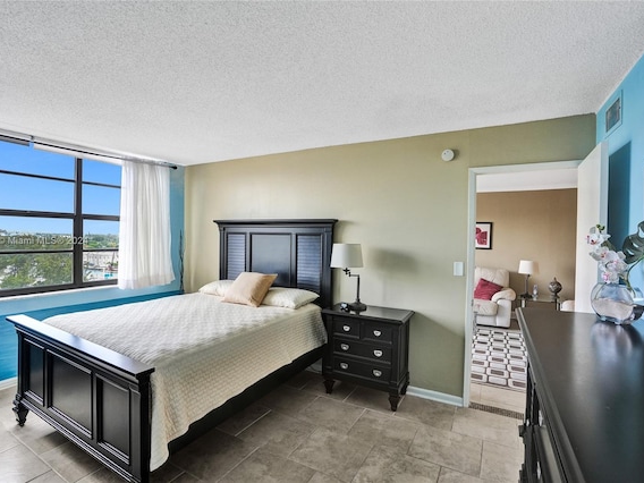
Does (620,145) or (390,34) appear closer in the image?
(390,34)

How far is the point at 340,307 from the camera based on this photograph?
131 inches

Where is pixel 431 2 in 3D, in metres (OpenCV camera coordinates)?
(0.44, -0.97, 1.45)

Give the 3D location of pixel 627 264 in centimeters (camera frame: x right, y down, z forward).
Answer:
(135, 10, 161)

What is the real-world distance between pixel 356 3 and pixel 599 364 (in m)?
1.55

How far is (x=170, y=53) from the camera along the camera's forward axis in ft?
5.95

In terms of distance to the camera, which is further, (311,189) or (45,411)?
(311,189)

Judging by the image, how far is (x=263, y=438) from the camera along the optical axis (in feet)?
8.15

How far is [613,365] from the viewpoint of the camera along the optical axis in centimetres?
107

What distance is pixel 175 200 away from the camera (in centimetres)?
470

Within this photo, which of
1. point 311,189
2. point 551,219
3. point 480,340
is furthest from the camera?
point 551,219

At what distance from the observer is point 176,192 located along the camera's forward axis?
15.5ft

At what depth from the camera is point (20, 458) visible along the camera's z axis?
2.13 metres

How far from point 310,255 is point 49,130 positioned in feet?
8.89

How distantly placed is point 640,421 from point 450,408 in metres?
2.55

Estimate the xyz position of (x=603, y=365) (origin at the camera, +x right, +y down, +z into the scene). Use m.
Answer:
(0.83, 0.37, 1.07)

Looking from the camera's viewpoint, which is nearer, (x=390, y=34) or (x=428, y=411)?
(x=390, y=34)

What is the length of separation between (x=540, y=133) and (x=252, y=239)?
9.74 ft

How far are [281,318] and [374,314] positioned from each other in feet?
2.68

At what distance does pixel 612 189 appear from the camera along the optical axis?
7.27 feet

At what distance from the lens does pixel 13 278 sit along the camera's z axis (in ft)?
10.7

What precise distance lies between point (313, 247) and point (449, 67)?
2.18 meters

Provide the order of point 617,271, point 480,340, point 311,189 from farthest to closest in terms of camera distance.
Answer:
point 480,340 > point 311,189 > point 617,271
